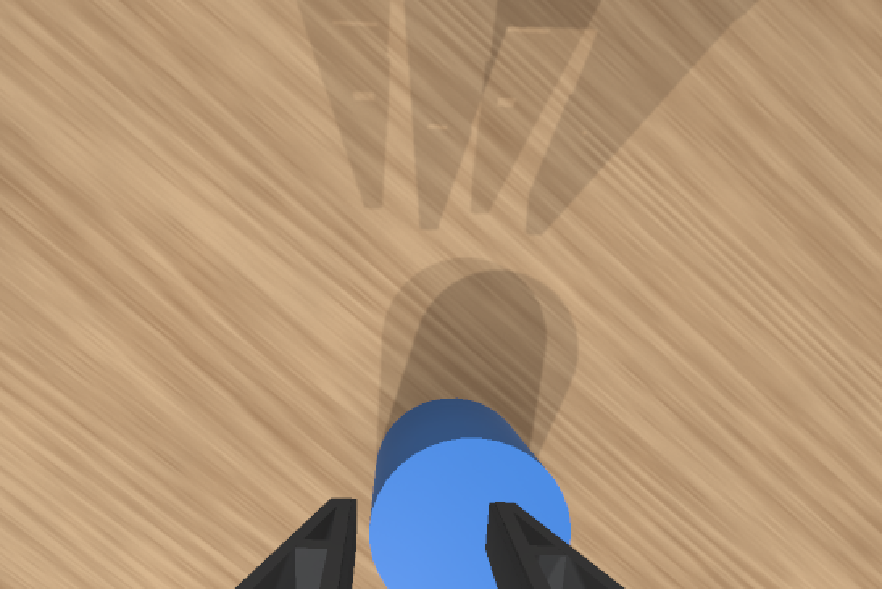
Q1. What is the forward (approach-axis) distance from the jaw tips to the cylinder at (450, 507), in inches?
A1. approximately 1.3 inches

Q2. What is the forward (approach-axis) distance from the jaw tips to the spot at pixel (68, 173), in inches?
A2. approximately 3.9 inches

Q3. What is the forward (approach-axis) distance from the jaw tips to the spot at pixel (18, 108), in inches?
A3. approximately 3.9 inches

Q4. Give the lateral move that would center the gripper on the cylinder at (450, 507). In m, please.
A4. right: 0.011 metres

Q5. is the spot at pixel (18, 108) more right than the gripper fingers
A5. no

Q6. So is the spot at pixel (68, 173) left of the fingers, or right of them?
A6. left

